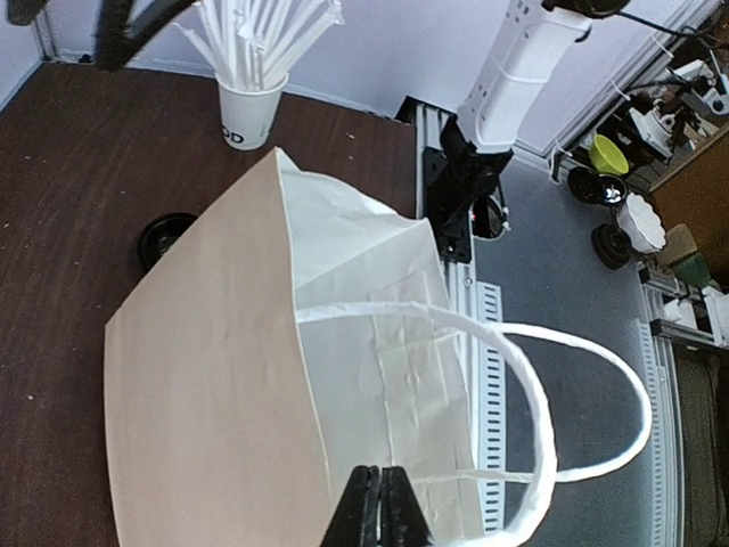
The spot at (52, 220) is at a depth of 352 millimetres.
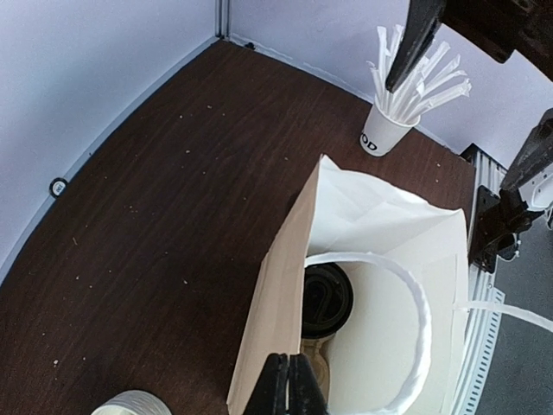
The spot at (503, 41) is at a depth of 124 millimetres.
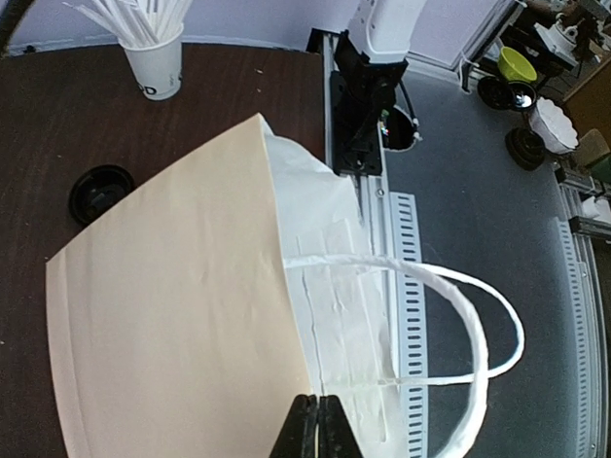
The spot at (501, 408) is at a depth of 352 millimetres.
